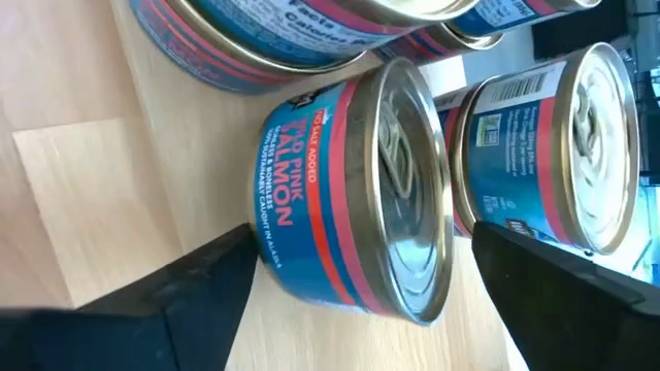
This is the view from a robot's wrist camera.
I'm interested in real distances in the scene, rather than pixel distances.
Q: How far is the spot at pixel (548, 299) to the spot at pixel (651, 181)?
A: About 346.9 cm
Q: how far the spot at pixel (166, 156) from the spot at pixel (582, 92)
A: About 15.1 cm
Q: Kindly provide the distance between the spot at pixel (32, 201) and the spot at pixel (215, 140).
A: About 7.6 cm
